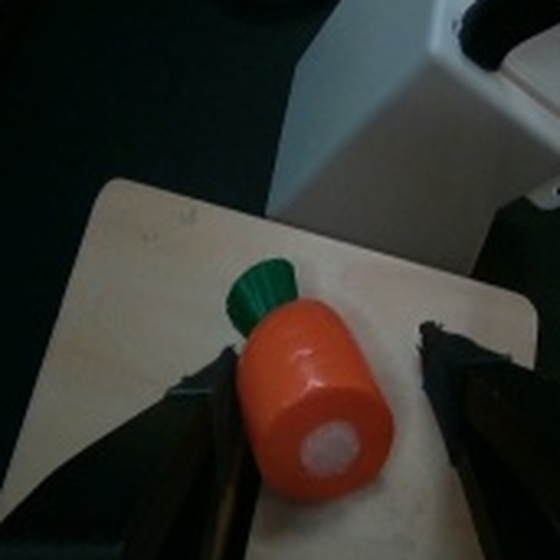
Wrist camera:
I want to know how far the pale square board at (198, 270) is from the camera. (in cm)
Maybe 16.0 centimetres.

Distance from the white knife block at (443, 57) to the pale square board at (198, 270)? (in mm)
I'd say 86 millimetres.

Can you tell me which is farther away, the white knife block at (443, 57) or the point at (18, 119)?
My answer is the point at (18, 119).

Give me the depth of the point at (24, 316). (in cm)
Close to 29.0 centimetres.

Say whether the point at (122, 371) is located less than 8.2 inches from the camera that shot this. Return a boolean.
True

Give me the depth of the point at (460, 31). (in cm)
I'd estimate 14.3 centimetres.

